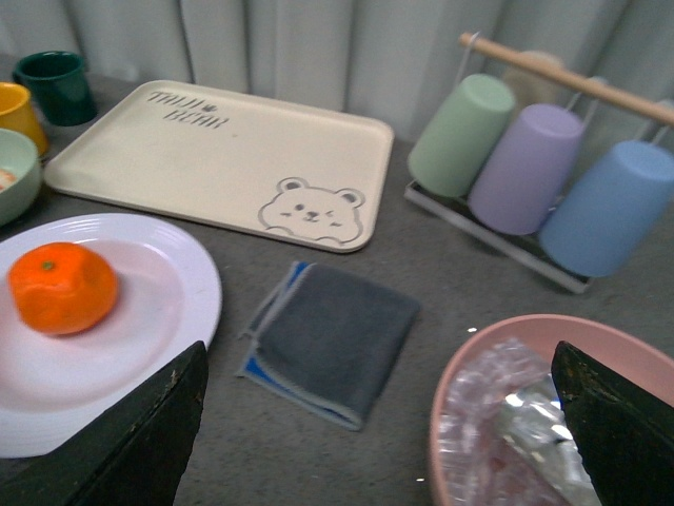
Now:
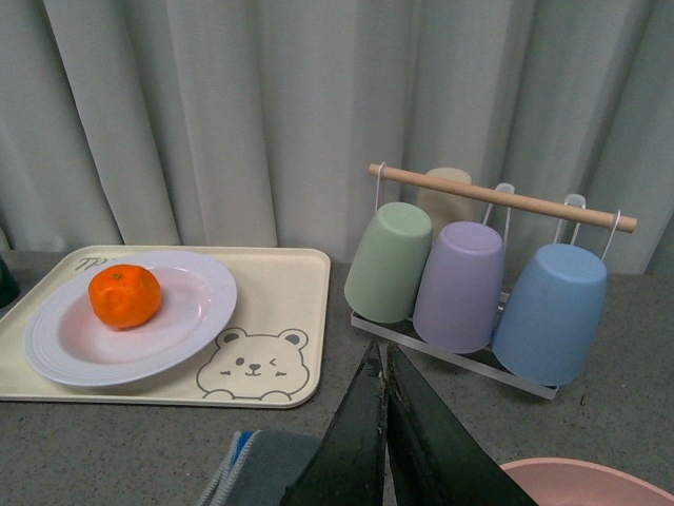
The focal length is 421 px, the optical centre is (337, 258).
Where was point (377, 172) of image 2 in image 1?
[467, 42]
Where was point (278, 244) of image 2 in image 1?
[345, 108]
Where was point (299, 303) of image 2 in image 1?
[358, 168]
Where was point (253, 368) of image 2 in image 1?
[311, 215]
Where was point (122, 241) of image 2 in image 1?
[193, 81]
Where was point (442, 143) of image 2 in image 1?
[540, 26]
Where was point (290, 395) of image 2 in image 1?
[342, 243]
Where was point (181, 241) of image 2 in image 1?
[250, 90]
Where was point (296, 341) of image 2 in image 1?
[353, 199]
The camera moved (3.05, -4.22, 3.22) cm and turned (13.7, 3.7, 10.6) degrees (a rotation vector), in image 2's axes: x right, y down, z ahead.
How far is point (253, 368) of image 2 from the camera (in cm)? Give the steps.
In image 1: (311, 215)
Lens distortion: small
With the camera's turn undone = (311, 215) rotated by (-13.7, -3.7, -10.6) degrees = (285, 324)
Shift in y = 324 - 368 = -44 px
Pixels from centre = 324 - 258 = 66 px
Depth = (focal length * move down - pixels from centre * move ahead) / shift = (421 * (-4.22) - 66 * 3.22) / (-44) = (-1776.62 - 212.52) / (-44) = -1989.14 / (-44) = 45.2 cm
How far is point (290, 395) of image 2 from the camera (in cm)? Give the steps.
In image 1: (342, 243)
Lens distortion: small
With the camera's turn undone = (342, 243) rotated by (-13.7, -3.7, -10.6) degrees = (321, 346)
Shift in y = 346 - 395 = -49 px
Pixels from centre = 346 - 258 = 88 px
Depth = (focal length * move down - pixels from centre * move ahead) / shift = (421 * (-4.22) - 88 * 3.22) / (-49) = (-1776.62 - 283.36) / (-49) = -2059.98 / (-49) = 42.0 cm
